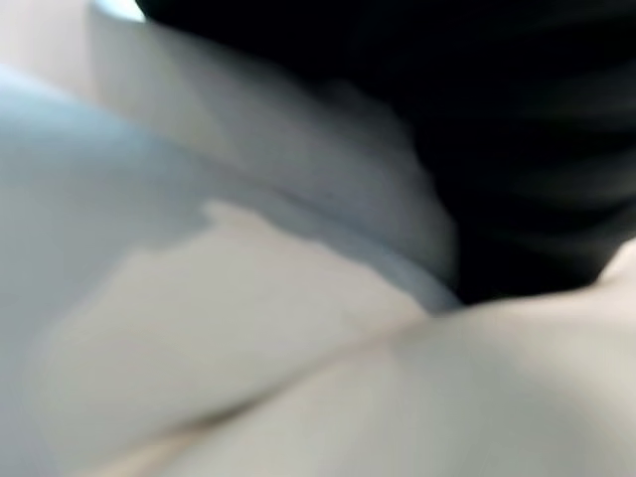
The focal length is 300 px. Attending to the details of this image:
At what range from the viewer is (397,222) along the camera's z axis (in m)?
0.092

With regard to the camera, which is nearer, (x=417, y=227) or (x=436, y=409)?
(x=436, y=409)

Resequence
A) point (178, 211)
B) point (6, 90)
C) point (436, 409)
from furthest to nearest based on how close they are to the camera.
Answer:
point (6, 90)
point (178, 211)
point (436, 409)

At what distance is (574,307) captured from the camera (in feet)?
0.218

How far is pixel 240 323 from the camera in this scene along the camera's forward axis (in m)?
0.066

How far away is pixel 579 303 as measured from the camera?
6.7 cm

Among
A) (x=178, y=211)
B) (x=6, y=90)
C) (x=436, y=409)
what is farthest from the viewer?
(x=6, y=90)

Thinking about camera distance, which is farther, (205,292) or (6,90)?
(6,90)

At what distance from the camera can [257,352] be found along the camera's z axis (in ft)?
0.212

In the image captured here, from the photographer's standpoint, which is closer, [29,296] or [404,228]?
[29,296]

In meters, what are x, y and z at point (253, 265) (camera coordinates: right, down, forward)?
(-0.018, 0.004, 0.073)

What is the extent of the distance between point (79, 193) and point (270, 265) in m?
0.051

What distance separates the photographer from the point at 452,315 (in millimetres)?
73

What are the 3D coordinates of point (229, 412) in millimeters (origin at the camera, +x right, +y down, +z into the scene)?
(-20, 33, 61)

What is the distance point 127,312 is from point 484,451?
0.238 feet

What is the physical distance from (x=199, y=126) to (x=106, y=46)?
5.0 centimetres

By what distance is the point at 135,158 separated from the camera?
0.097 metres

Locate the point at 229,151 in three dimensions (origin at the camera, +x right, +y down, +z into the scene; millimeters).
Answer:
(-35, -35, 109)

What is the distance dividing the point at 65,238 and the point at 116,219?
11 millimetres

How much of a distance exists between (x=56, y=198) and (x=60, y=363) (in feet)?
0.135

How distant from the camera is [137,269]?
0.223 ft

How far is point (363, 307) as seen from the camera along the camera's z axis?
0.242 ft

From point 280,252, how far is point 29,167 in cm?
8.3
